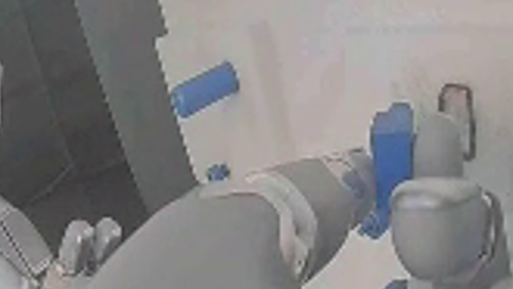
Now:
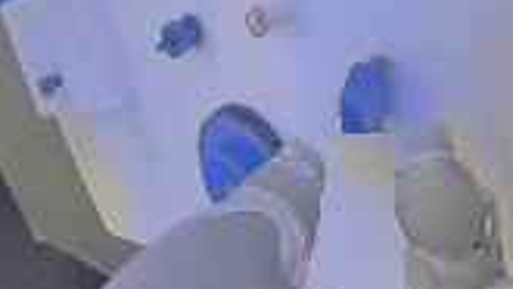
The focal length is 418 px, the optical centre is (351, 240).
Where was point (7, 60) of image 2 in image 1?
[157, 100]
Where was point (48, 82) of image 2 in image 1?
[215, 170]
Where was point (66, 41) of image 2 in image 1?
[239, 145]
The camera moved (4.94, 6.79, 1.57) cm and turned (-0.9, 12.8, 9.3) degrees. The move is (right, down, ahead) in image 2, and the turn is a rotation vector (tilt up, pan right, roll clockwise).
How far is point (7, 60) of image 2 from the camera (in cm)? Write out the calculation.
Same point in image 1: (157, 100)
Lens distortion: too large to triangulate
Depth ≈ 33.9 cm
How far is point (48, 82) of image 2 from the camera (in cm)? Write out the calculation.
Same point in image 1: (215, 170)
Lens distortion: too large to triangulate
Depth ≈ 24.4 cm
